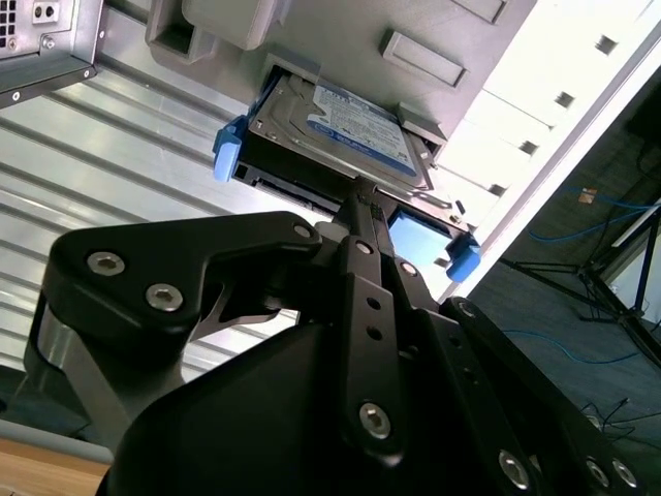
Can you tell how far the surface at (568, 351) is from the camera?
About 154.3 cm
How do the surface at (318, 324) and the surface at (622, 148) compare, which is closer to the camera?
The surface at (318, 324)
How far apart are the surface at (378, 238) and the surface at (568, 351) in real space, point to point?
About 171.8 cm
